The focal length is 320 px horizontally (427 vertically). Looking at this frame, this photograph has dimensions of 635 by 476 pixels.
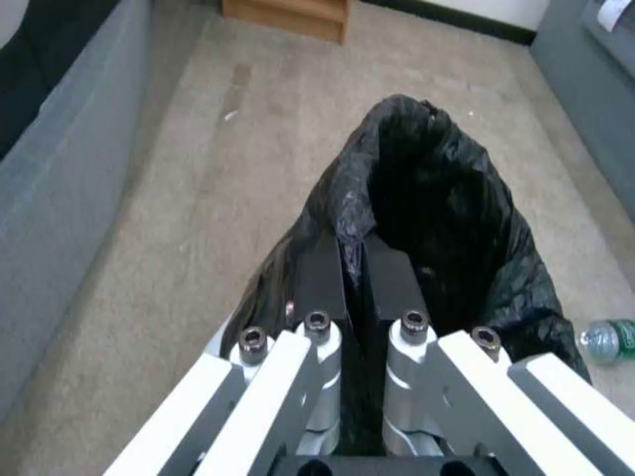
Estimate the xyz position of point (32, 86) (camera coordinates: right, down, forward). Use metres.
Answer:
(-0.360, -0.145, 0.402)

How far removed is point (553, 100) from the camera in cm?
116.4

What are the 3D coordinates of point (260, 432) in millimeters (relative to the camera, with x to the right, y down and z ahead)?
(-11, 27, 62)

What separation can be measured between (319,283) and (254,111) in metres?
0.78

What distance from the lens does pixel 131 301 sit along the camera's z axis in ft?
1.69

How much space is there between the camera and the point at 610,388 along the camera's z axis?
59.3 cm

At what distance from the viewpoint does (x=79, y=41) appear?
485 mm

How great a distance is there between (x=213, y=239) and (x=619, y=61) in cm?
117.1

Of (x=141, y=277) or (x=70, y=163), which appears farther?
(x=141, y=277)

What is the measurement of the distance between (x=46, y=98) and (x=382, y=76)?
2.807 feet

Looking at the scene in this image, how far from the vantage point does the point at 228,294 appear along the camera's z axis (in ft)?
1.81

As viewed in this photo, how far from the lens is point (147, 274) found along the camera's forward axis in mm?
545

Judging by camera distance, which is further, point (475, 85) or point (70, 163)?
point (475, 85)

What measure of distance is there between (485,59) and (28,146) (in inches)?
53.89

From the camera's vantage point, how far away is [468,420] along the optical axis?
0.225 ft

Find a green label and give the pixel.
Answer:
[624, 339]

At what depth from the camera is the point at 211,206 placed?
0.64 m

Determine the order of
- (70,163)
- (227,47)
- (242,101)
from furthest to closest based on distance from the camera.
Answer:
(227,47) → (242,101) → (70,163)
